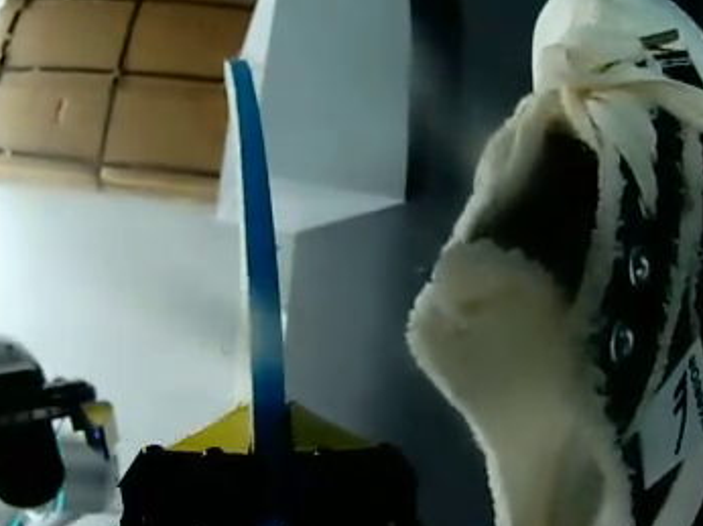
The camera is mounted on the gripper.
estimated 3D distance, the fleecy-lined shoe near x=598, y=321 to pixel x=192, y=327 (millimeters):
1518
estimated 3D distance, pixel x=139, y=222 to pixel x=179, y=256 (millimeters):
195
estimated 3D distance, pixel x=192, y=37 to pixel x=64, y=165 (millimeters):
651
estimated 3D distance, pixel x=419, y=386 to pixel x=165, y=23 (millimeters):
1549
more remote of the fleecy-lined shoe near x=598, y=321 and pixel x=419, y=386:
pixel x=419, y=386
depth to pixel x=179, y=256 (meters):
1.435
